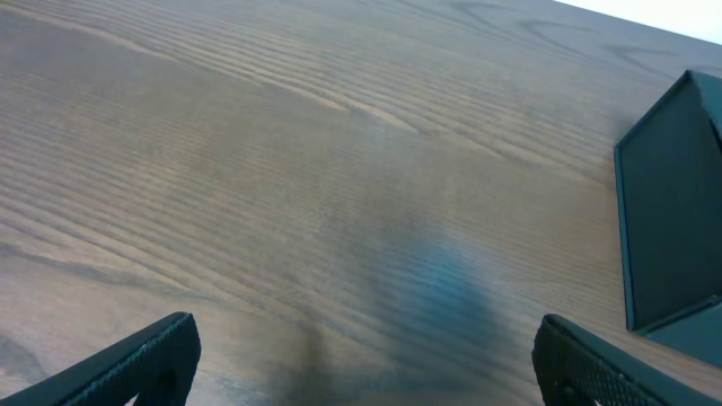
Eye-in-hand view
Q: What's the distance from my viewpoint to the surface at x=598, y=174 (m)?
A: 0.303 m.
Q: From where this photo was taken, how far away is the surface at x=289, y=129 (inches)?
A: 11.4 in.
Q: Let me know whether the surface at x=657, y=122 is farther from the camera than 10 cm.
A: Yes.
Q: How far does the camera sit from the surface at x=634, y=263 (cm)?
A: 24.2 cm.
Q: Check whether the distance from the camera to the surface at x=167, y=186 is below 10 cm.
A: No.
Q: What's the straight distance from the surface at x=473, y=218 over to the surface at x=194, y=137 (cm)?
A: 21.2 cm.
